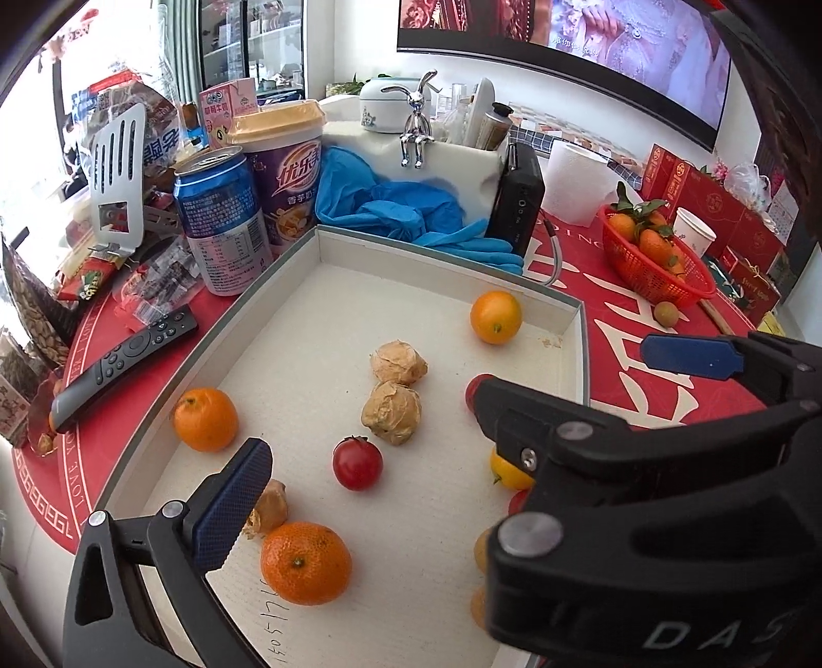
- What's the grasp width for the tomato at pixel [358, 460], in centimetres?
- 2.4 centimetres.
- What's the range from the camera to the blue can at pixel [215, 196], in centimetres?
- 16.5 centimetres.
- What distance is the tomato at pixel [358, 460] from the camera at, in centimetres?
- 13.1 centimetres.
